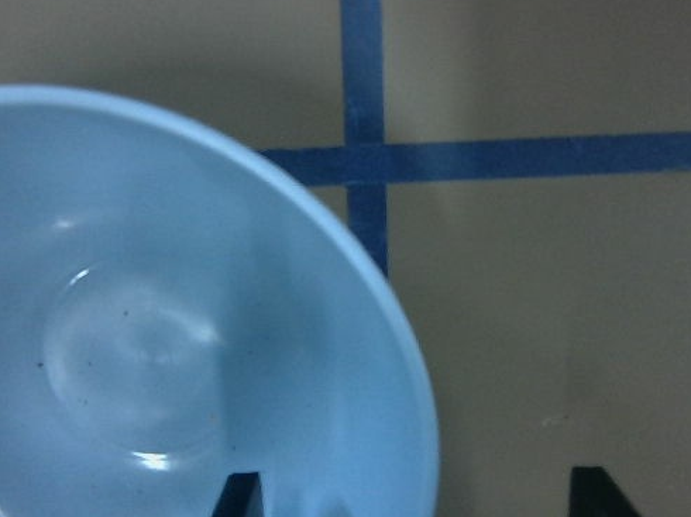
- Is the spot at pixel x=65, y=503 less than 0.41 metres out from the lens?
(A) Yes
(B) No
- (A) Yes
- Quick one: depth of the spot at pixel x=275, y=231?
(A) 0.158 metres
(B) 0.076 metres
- (A) 0.158 metres
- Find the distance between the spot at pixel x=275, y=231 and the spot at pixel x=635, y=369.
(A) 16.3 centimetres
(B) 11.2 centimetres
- (B) 11.2 centimetres
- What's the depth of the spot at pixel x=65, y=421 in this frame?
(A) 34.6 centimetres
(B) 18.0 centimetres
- (B) 18.0 centimetres
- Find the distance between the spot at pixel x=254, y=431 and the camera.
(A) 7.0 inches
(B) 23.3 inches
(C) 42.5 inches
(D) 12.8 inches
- (A) 7.0 inches
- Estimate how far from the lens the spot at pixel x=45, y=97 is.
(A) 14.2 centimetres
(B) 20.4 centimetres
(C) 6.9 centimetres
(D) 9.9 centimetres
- (A) 14.2 centimetres
